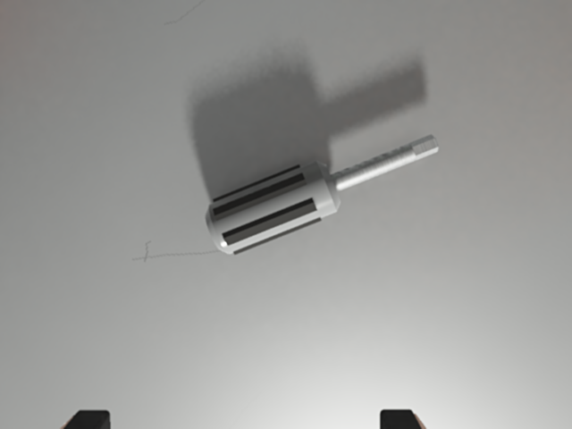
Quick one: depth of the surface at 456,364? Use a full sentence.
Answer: Along the camera's viewing axis, the surface at 456,364 is 9.5 in out.
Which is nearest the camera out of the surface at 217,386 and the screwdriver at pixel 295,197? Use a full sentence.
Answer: Between the surface at 217,386 and the screwdriver at pixel 295,197, the one that comes first in depth is the screwdriver at pixel 295,197.
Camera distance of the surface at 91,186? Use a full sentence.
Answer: Along the camera's viewing axis, the surface at 91,186 is 9.3 in out.
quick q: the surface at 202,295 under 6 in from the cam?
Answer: Nope.
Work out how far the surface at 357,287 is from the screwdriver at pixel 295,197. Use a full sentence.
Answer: The direct distance between the surface at 357,287 and the screwdriver at pixel 295,197 works out to 2.2 in.
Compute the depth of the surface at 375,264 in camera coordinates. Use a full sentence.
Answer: Looking through the camera, the surface at 375,264 is about 9.3 in away.
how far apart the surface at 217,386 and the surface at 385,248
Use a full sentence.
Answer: The distance from the surface at 217,386 to the surface at 385,248 is 3.9 in.
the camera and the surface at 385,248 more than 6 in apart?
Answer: Yep.
